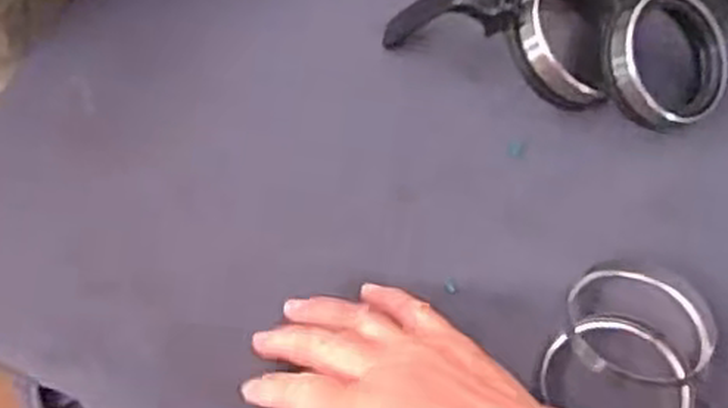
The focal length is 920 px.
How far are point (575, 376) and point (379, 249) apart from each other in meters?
0.116

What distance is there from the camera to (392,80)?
0.517 m

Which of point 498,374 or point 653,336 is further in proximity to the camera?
point 653,336

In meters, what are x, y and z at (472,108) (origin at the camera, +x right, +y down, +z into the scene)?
(0.060, -0.053, 0.505)

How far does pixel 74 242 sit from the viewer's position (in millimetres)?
471

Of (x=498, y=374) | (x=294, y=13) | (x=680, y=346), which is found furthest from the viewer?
(x=294, y=13)

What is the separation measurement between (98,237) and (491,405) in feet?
0.731

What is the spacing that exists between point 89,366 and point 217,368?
60 millimetres

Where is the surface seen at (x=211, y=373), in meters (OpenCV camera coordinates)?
(-0.073, 0.081, 0.443)

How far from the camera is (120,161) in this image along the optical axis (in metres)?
0.493

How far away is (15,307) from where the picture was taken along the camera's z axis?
17.75 inches

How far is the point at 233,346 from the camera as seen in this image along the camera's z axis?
44.8cm

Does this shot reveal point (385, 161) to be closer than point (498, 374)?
No

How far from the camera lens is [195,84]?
1.694 ft

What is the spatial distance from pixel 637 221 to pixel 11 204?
0.321m

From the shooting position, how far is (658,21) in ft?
1.599

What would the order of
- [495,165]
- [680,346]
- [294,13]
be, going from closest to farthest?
[680,346], [495,165], [294,13]

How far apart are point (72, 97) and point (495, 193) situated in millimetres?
231

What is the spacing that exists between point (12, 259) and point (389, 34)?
233mm

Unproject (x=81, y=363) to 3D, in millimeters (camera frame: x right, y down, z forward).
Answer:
(-133, 75, 442)

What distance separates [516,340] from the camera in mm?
441

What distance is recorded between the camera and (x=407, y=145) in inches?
19.56

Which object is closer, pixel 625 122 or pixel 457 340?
pixel 457 340
